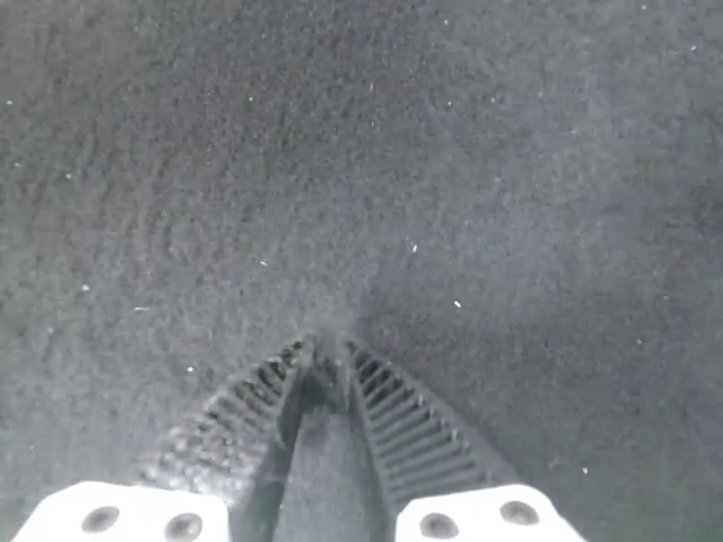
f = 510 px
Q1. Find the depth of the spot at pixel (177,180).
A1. Maybe 137 millimetres.

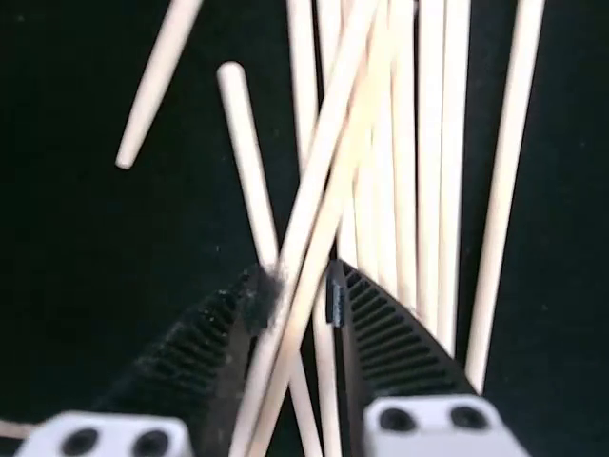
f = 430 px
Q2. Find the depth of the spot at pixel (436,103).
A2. Maybe 114 millimetres.

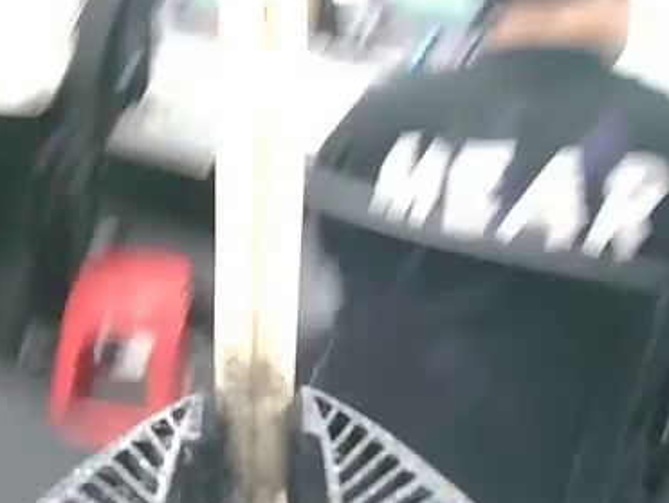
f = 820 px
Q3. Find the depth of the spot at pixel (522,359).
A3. Maybe 709 millimetres.

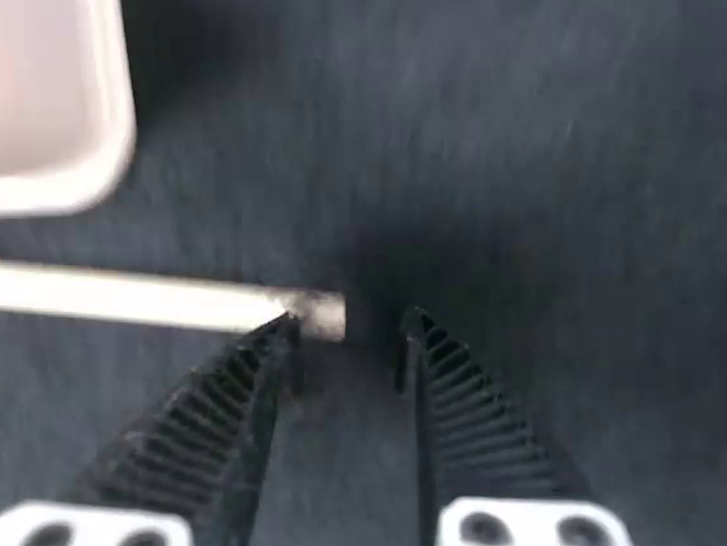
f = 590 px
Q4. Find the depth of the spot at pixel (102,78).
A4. Maybe 116 millimetres.

